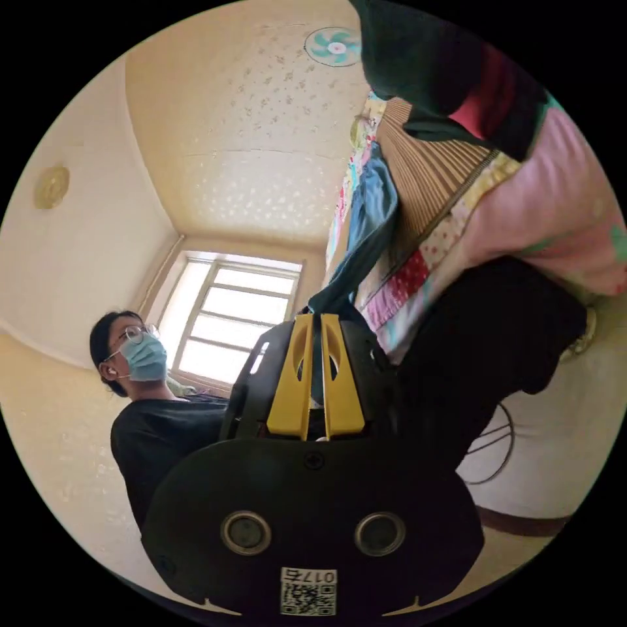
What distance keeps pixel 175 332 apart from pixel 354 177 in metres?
2.764

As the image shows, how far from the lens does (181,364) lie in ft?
6.589

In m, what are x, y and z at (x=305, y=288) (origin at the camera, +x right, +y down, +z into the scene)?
(-0.106, -0.419, 2.318)

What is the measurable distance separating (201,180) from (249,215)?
0.769 meters

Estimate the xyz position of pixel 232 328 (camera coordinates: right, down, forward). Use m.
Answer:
(-1.058, 0.099, 2.253)

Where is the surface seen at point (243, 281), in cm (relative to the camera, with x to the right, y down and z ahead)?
(-102.4, -57.2, 252.7)

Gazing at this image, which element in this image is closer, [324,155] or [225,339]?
[324,155]

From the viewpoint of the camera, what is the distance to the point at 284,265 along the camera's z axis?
2.509m

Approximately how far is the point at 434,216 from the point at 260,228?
2.487m

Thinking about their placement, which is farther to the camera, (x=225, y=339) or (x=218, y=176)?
(x=225, y=339)

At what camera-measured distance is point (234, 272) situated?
256.6 centimetres

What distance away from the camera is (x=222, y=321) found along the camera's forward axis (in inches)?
89.53

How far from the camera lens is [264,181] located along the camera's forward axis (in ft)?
5.232

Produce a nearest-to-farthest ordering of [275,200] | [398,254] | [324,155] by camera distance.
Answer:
[398,254] → [324,155] → [275,200]

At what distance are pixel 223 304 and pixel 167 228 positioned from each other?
1.629 meters

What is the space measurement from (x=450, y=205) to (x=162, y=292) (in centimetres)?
315.4

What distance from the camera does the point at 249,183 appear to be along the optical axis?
1606 millimetres

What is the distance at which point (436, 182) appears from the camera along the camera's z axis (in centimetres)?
21.1

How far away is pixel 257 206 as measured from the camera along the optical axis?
1920 millimetres

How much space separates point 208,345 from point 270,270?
4.422 ft

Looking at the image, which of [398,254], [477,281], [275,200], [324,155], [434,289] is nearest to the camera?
[477,281]

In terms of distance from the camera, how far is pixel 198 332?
218.7cm
